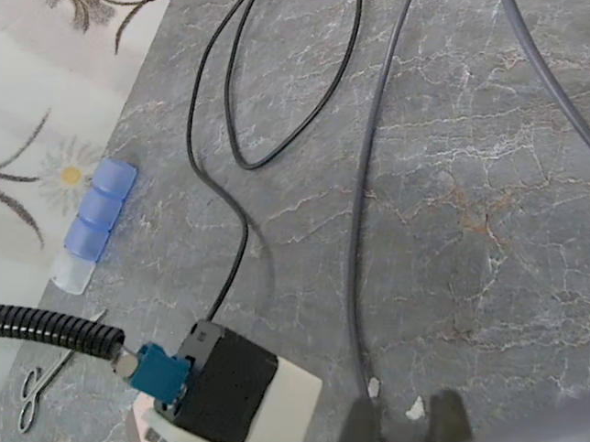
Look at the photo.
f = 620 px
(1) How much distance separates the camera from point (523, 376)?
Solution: About 26.7 cm
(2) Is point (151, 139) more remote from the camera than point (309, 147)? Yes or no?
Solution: Yes
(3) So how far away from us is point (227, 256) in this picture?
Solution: About 46.6 cm
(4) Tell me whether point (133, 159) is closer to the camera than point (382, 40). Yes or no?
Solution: No
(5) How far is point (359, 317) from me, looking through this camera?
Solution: About 35.0 cm
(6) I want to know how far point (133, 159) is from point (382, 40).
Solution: About 32.8 cm
